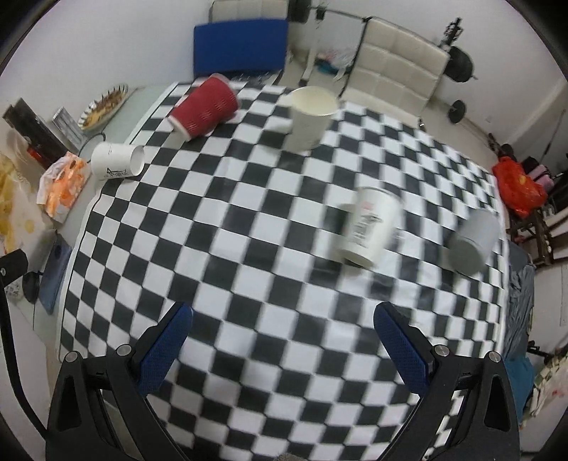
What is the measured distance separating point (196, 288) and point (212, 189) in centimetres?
14.1

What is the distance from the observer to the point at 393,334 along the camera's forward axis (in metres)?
0.085

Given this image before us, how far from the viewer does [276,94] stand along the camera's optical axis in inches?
14.69

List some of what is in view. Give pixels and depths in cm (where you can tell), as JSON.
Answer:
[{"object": "grey cup", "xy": [474, 239]}, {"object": "cream cup", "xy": [310, 117], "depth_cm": 27.0}, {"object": "red ribbed cup", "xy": [204, 106], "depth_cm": 27.9}, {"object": "checkered tablecloth", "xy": [269, 248], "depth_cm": 28.1}, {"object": "white printed cup", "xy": [117, 161], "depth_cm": 25.4}]

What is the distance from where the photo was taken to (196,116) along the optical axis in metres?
0.280

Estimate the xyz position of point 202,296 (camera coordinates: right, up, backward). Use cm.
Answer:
(-10.1, -7.1, -25.9)

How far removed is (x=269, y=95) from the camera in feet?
1.218

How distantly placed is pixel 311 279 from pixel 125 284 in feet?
0.867

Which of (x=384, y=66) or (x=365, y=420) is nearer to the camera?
(x=365, y=420)

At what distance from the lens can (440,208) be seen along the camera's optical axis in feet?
1.047

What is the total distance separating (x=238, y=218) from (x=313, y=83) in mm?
1765

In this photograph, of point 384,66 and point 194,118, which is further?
point 384,66

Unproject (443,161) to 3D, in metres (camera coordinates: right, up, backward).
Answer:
(0.347, 0.171, -0.357)

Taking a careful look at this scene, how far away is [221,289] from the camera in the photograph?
26.3cm

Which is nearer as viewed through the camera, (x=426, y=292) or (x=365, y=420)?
(x=365, y=420)

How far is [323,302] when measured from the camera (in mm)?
265

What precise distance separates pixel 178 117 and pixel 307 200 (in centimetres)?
24.0

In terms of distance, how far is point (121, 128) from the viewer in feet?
1.143
